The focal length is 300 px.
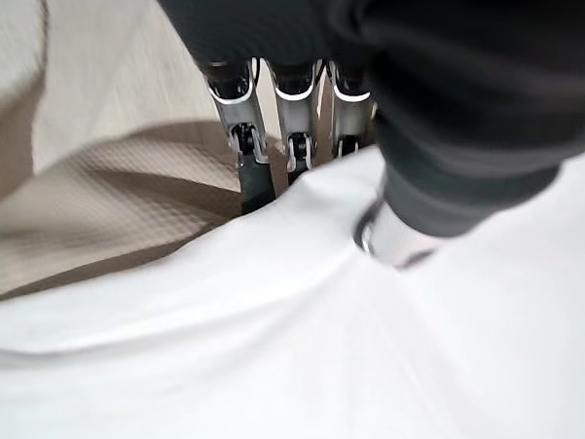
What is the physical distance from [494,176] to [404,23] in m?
0.03

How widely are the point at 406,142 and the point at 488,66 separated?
0.02m

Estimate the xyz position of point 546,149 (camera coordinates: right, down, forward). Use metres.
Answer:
(0.043, -0.012, 0.051)

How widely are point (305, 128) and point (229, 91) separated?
1.33 inches

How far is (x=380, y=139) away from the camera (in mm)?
71

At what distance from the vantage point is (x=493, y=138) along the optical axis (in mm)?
52

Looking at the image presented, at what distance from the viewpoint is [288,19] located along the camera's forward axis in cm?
6.5

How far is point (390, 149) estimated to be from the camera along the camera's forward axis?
0.07 m

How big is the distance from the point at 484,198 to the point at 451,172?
1.1 cm

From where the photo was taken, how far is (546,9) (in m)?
0.04

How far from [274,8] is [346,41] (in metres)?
0.01

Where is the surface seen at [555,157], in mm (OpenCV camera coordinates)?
(46, -11, 52)

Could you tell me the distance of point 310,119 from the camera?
0.435 ft

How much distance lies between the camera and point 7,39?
28.5 centimetres

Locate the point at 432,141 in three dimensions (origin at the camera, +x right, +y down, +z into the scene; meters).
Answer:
(0.027, -0.015, 0.058)

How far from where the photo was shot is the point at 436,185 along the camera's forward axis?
67 mm

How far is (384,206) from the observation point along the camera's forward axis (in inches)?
3.62
